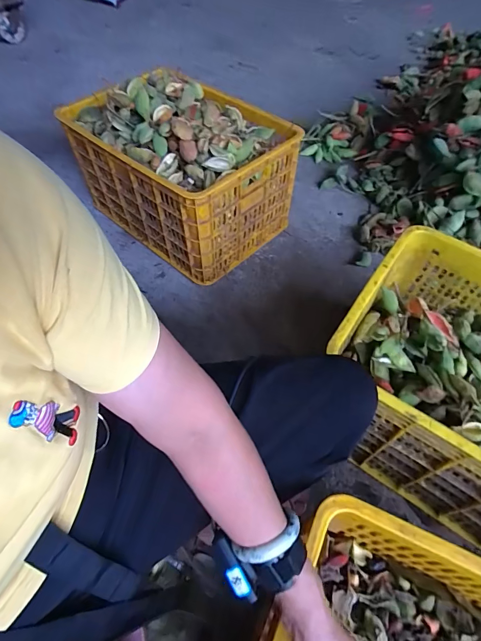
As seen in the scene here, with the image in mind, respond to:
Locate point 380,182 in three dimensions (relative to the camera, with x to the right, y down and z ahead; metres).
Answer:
(0.488, -0.479, 1.269)

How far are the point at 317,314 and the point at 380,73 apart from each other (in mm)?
1796

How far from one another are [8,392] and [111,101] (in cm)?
102.3

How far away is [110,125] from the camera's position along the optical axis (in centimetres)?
101.3

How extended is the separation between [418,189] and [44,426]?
4.090 ft

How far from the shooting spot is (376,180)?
1.29 metres

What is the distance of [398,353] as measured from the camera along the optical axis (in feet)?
2.30

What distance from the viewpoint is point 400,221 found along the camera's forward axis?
1.15m

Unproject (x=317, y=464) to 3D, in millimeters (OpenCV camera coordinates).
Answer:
(100, 187, 474)

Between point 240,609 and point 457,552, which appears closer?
point 457,552

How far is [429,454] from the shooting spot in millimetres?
607

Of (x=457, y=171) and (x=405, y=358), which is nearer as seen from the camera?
(x=405, y=358)

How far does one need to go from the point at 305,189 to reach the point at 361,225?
0.28 meters

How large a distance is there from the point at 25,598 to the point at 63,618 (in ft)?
0.18

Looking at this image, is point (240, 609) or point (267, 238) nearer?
point (240, 609)

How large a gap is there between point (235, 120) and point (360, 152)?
60.3 cm

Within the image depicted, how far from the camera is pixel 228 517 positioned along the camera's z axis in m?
0.34

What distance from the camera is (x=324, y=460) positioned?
46.8cm

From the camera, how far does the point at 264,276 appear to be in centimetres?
111.2

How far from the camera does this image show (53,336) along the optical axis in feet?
0.69

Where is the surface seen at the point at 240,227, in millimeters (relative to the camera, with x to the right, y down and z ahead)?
(1, -260, 1019)

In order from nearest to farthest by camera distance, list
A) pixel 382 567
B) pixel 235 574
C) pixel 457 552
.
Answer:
pixel 235 574 < pixel 457 552 < pixel 382 567

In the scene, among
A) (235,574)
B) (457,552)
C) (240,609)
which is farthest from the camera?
(240,609)
